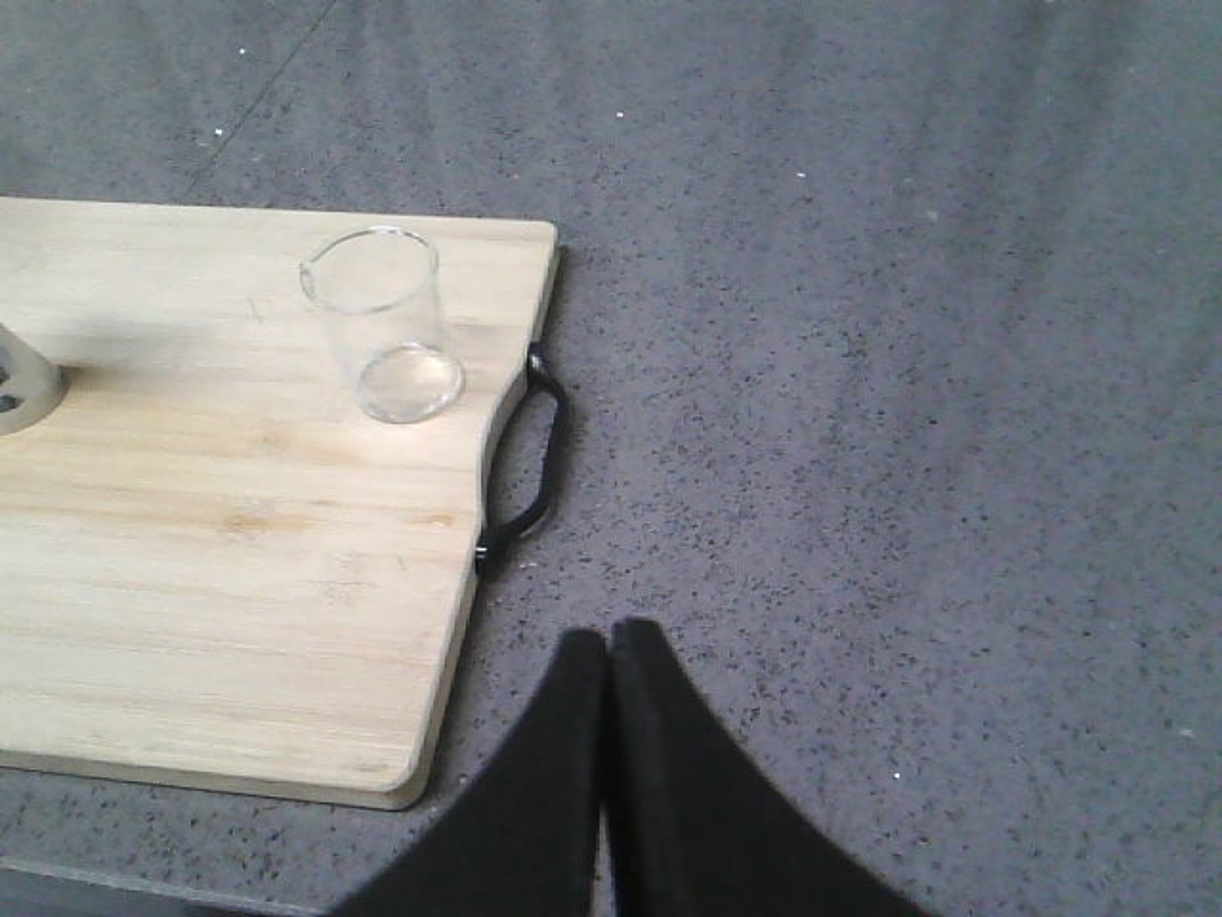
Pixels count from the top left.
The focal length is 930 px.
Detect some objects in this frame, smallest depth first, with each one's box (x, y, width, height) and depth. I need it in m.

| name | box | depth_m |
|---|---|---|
| wooden tray | [0, 199, 556, 609] | 0.320 |
| white cylindrical object | [0, 325, 67, 109] | 0.368 |
| clear glass cup | [300, 225, 164, 199] | 0.371 |

